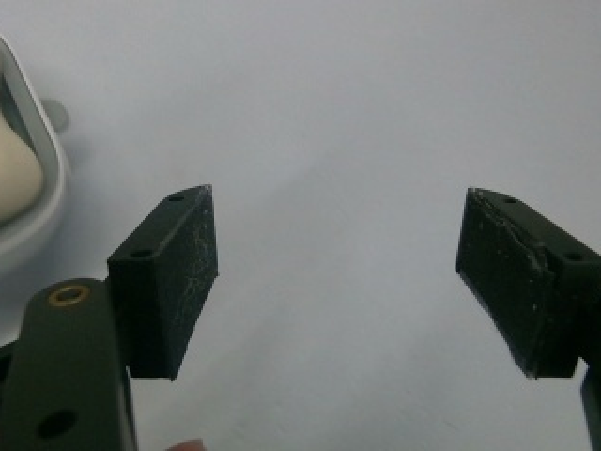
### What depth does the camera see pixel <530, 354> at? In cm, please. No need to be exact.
In this image, the depth of pixel <530, 354> is roughly 8 cm.

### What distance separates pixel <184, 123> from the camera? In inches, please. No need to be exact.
The estimated depth of pixel <184, 123> from the camera is 8 in.

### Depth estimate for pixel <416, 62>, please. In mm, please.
The distance from the camera to pixel <416, 62> is 249 mm.

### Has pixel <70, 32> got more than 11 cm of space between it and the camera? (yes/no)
yes

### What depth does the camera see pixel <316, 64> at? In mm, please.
From where the picture was taken, pixel <316, 64> is about 240 mm away.

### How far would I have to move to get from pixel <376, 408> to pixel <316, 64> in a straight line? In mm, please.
The distance from pixel <376, 408> to pixel <316, 64> is 186 mm.

